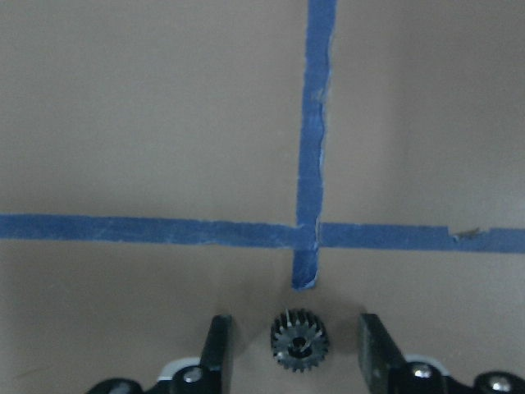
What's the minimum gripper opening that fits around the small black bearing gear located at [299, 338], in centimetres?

2.4 centimetres

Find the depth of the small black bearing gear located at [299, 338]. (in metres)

0.162 metres

